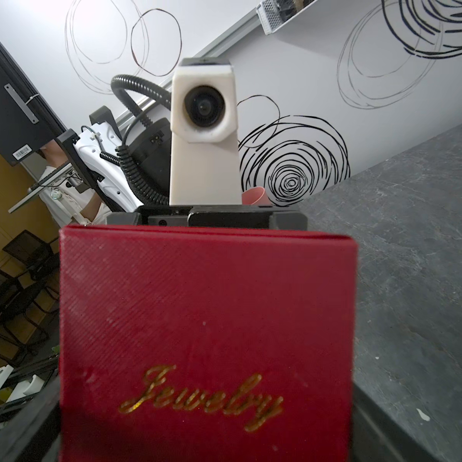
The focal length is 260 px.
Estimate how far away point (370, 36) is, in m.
0.55
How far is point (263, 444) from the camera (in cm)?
6.7
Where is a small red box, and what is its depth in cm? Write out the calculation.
Position in the image: (206, 321)
Opposite edges: (61, 343), (352, 345)
Apparent size = sqrt((352 - 61)**2 + (345 - 343)**2) = 291 px
Physical size ~ 7.6 cm
Distance = focal length * physical size / apparent size = 260 * 7.6 / 291 = 6.8 cm
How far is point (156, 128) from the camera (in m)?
0.23
